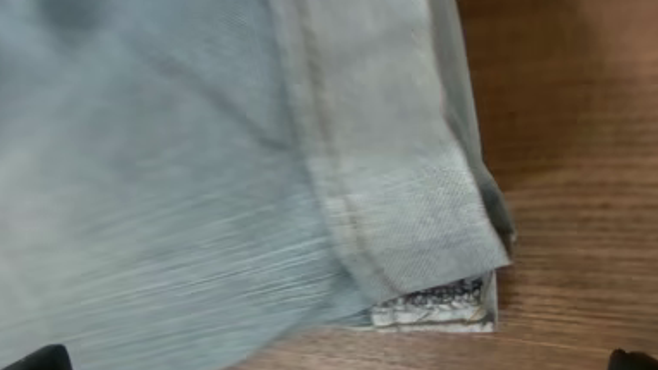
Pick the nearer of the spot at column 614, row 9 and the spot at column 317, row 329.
the spot at column 614, row 9
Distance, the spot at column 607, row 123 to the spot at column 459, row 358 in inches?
roughly 3.2 inches
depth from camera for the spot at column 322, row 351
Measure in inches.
roughly 7.3 inches
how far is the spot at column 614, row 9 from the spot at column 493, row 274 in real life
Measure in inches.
roughly 2.8 inches
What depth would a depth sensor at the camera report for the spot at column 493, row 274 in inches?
roughly 5.9 inches
